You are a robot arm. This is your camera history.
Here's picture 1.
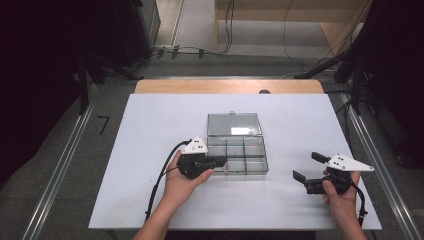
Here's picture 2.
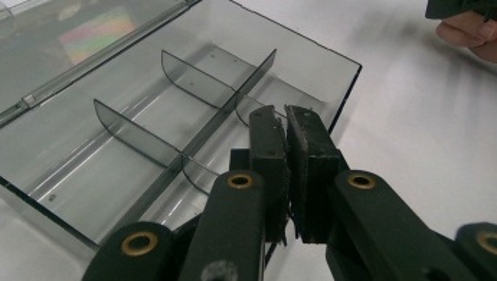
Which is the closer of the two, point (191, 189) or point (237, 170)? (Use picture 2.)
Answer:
point (237, 170)
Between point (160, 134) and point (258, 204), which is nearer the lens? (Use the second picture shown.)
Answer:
point (258, 204)
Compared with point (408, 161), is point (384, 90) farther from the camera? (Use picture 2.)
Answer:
yes
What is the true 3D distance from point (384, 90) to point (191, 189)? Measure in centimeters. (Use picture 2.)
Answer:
19.6 centimeters
